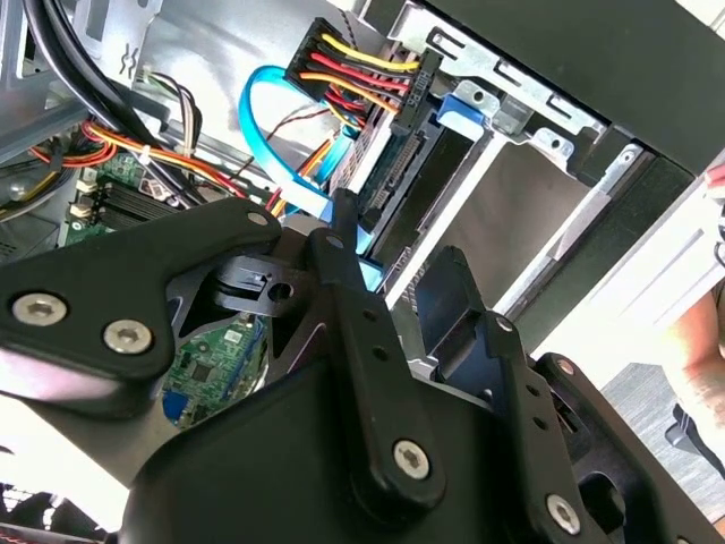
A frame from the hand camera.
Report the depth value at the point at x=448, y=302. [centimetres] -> 13.5 centimetres
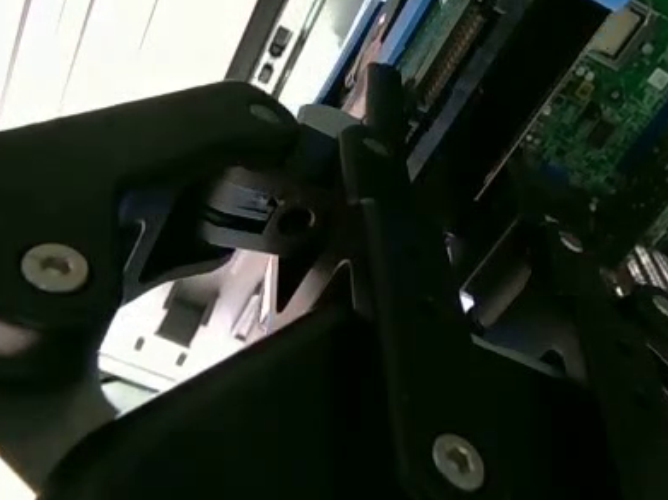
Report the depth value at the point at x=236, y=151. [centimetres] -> 10.0 centimetres
